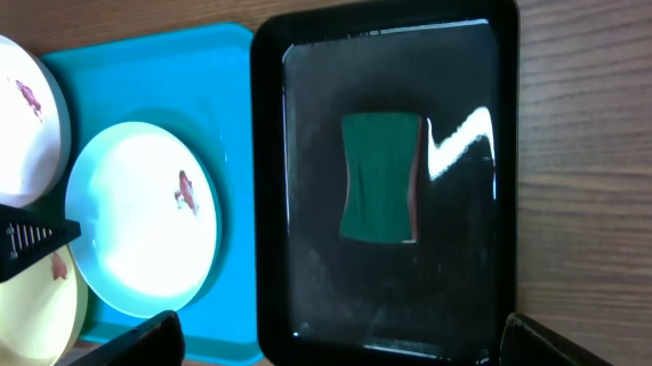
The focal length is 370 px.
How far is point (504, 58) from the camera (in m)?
0.25
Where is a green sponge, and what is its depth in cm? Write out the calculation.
Position in the image: (380, 135)
Opposite edges: (379, 242), (382, 113)
Apparent size = sqrt((382 - 379)^2 + (242 - 113)^2) = 129 px
True size ≈ 9.2 cm
Distance from the camera = focal length * true size / apparent size = 370 * 9.2 / 129 = 26.4 cm
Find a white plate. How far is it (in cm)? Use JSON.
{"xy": [144, 247], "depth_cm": 37.2}
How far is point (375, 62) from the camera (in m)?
0.29
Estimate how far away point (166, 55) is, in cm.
35.2
